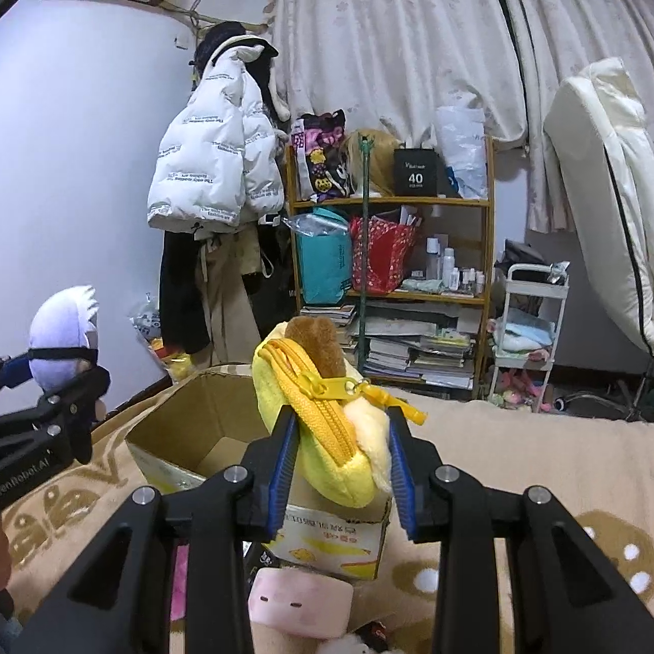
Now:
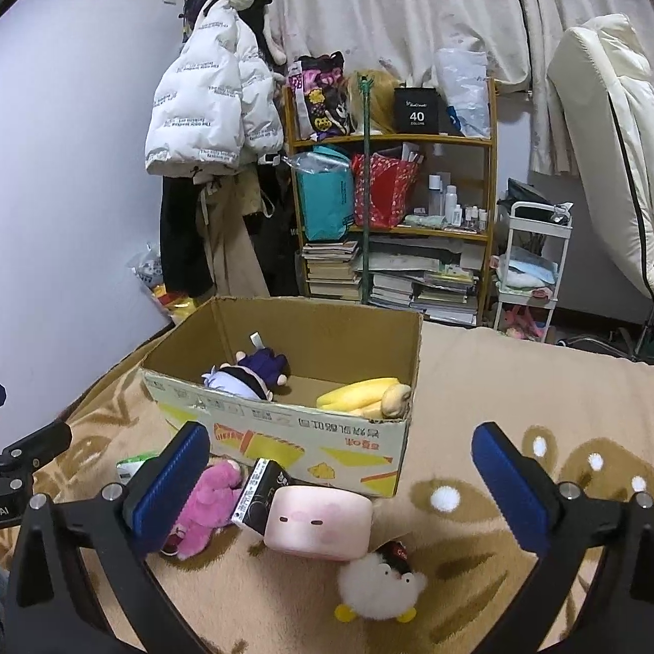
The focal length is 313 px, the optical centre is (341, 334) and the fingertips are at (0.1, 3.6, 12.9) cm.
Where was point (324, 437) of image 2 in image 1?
[303, 529]
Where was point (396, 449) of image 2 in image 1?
[374, 544]
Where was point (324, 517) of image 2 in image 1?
[303, 599]
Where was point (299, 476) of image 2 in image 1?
[282, 556]
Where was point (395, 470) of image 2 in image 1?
[373, 560]
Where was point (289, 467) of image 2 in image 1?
[272, 548]
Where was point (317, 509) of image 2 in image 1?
[297, 592]
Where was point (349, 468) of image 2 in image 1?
[328, 555]
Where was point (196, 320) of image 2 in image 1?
[183, 395]
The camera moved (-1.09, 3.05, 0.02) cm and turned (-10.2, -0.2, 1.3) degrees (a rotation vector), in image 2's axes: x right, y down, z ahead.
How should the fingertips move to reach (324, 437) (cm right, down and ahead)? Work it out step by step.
Match in image 1: (303, 529)
Lens distortion: too large to triangulate
Estimated depth ≈ 21.5 cm
Right of the camera ≈ -1.2 cm
Down from the camera ≈ 7.4 cm
Offset = (right, down, depth) - fingertips = (-1.2, 7.4, 21.5) - (0.1, 3.6, 12.9) = (-1.3, 3.8, 8.6) cm
Between the fingers? no
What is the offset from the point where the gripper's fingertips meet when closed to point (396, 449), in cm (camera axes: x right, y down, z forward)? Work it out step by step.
Match in image 1: (374, 544)
Lens distortion: too large to triangulate
Estimated depth ≈ 20.5 cm
Right of the camera ≈ 3.8 cm
Down from the camera ≈ 8.0 cm
Offset = (right, down, depth) - fingertips = (3.8, 8.0, 20.5) - (0.1, 3.6, 12.9) = (3.7, 4.4, 7.6) cm
Between the fingers? no
